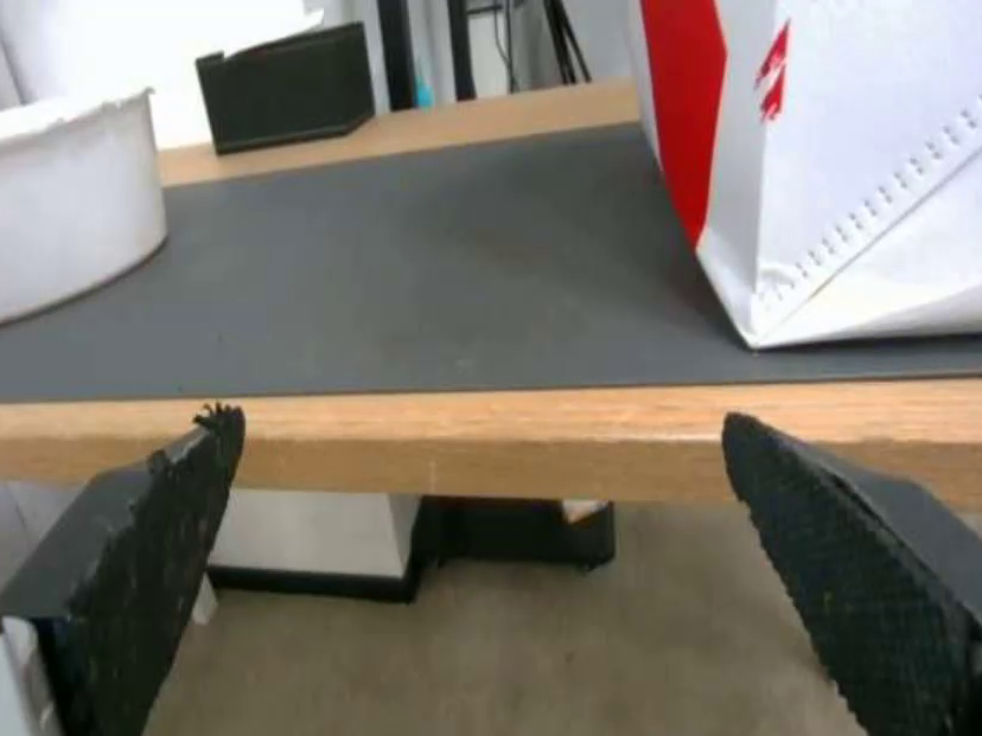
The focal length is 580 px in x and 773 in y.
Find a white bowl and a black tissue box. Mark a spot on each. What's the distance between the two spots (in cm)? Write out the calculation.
White bowl: at (5, 211), depth ≈ 38.1 cm
Black tissue box: at (301, 87), depth ≈ 73.3 cm
Offset across the image ≈ 24.3 cm
Depth offset = 73.3 - 38.1 = 35.2 cm
Distance = sqrt(offset across the image^2 + depth offset^2) = sqrt(24.3^2 + 35.2^2) = 42.8 cm
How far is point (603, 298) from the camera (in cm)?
29.8
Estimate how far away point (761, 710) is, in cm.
103.5
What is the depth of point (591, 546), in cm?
127.0
